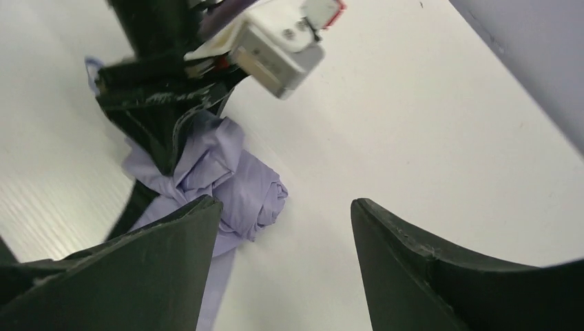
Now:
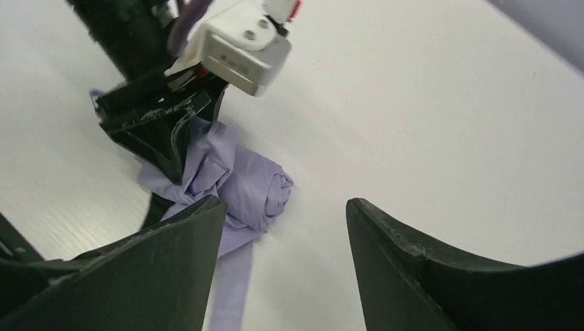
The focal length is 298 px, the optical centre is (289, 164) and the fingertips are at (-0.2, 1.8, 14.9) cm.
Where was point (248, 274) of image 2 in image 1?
[226, 282]
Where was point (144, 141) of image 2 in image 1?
[143, 124]
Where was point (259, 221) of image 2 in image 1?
[249, 229]
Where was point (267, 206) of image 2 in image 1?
[261, 215]
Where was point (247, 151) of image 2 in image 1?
[247, 153]
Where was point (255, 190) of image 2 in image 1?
[252, 197]
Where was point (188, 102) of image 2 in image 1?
[205, 92]
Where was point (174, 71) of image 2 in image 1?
[197, 56]
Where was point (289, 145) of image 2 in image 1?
[287, 154]
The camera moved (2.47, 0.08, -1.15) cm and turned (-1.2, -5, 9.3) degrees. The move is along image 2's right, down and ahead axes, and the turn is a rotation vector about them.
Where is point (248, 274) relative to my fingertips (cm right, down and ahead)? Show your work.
Same point in image 1: (226, 282)
Lens distortion: small
Without the rotation = (226, 282) rotated by (1.2, 5, -9.3) degrees = (272, 280)
Parallax in x = 272 - 248 = 24 px
Pixels from centre = 272 - 289 = -17 px
Depth = (focal length * move right - pixels from centre * move ahead) / parallax = (298 * 2.47 - (-17) * (-1.15)) / 24 = (736.06 - 19.55) / 24 = 716.51 / 24 = 29.9 cm
Right of the camera = (x - centre x) * depth / focal length = (248 - 289) * 29.9 / 298 = -4.1 cm
Down from the camera = (y - centre y) * depth / focal length = (274 - 164) * 29.9 / 298 = 11.0 cm
From the fingertips = (right, down, depth) - fingertips = (-4.1, 11.0, 29.9) - (-0.2, 1.8, 14.9) = (-3.9, 9.2, 15.0) cm
Between the fingers? no
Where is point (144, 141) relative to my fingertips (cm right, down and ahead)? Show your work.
Same point in image 1: (143, 124)
Lens distortion: small
Without the rotation = (143, 124) rotated by (1.2, 5, -9.3) degrees = (169, 141)
Parallax in x = 169 - 144 = 25 px
Pixels from centre = 169 - 289 = -120 px
Depth = (focal length * move right - pixels from centre * move ahead) / parallax = (298 * 2.47 - (-120) * (-1.15)) / 25 = (736.06 - 138) / 25 = 598.06 / 25 = 23.9 cm
Right of the camera = (x - centre x) * depth / focal length = (144 - 289) * 23.9 / 298 = -11.6 cm
Down from the camera = (y - centre y) * depth / focal length = (141 - 164) * 23.9 / 298 = -1.8 cm
From the fingertips = (right, down, depth) - fingertips = (-11.6, -1.8, 23.9) - (-0.2, 1.8, 14.9) = (-11.4, -3.6, 9.0) cm
Between the fingers? no
